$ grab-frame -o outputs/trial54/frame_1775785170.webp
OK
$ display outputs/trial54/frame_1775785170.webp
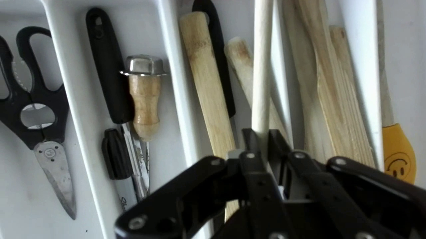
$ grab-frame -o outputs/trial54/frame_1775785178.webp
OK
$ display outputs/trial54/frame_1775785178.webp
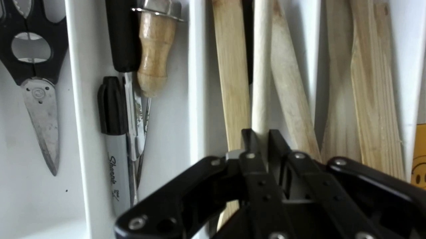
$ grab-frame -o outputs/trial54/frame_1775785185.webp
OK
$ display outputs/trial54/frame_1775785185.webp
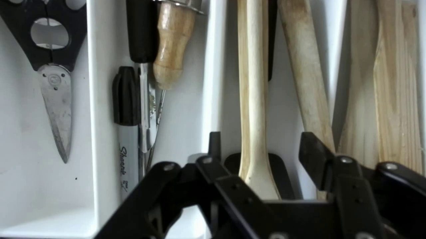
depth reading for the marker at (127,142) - 22.1 cm.
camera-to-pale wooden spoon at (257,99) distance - 18.2 cm.
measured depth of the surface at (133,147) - 22.5 cm.
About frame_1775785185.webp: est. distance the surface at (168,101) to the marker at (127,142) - 5.2 cm.
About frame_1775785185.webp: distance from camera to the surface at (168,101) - 23.0 cm.
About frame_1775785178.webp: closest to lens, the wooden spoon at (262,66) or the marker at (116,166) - The wooden spoon.
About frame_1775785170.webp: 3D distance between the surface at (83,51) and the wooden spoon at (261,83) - 17.8 cm.
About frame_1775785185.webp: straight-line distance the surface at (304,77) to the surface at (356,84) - 5.5 cm.
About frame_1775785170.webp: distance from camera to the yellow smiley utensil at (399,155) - 28.0 cm.
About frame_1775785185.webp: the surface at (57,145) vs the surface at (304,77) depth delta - 4.3 cm.
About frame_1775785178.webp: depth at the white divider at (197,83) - 19.4 cm.
